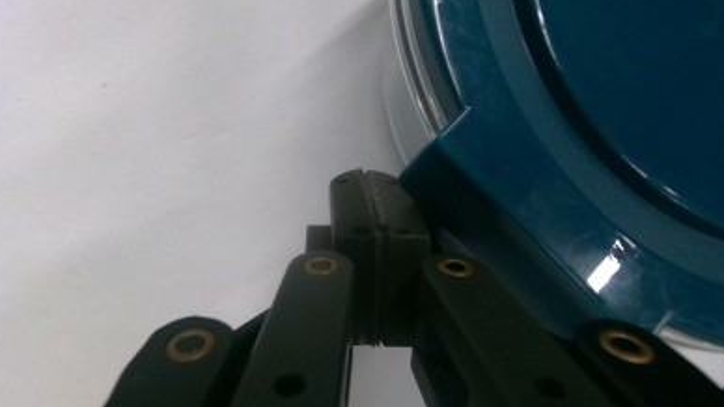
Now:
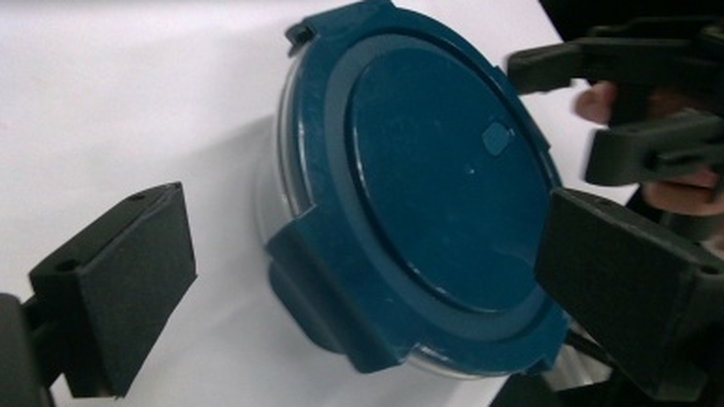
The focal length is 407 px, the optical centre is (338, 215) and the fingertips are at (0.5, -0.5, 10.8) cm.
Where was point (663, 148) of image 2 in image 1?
out of view
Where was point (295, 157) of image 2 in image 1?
[429, 34]
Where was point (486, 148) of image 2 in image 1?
out of view
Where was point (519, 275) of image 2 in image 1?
out of view
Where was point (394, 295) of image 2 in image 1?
[622, 235]
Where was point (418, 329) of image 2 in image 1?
[669, 288]
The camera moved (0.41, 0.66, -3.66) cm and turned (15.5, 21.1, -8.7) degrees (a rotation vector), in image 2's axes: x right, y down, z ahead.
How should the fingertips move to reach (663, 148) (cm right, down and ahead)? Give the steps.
Same point in image 1: out of view, so can't triangulate
Depth ≈ 14.6 cm
Right of the camera = (x − centre x) × depth ÷ focal length = (663 − 338) × 14.6 ÷ 407 = 11.7 cm
Down from the camera = (y − centre y) × depth ÷ focal length = (148 − 215) × 14.6 ÷ 407 = -2.4 cm
Offset = (right, down, depth) − fingertips = (11.7, -2.4, 14.6) − (0.5, -0.5, 10.8) = (11.2, -1.9, 3.8) cm
Between the fingers? no
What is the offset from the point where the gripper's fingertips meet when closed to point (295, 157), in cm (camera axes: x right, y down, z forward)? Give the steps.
Same point in image 1: (429, 34)
Lens distortion: small
With the camera's turn undone = (429, 34) rotated by (-15.5, -21.1, 8.7) degrees = (292, 160)
Shift in x = 292 − 295 = -3 px, too small to triangulate
Depth ≈ 11.7 cm
Right of the camera = (x − centre x) × depth ÷ focal length = (295 − 338) × 11.7 ÷ 407 = -1.2 cm
Down from the camera = (y − centre y) × depth ÷ focal length = (157 − 215) × 11.7 ÷ 407 = -1.7 cm
Offset = (right, down, depth) − fingertips = (-1.2, -1.7, 11.7) − (0.5, -0.5, 10.8) = (-1.7, -1.2, 0.9) cm
Between the fingers? maybe
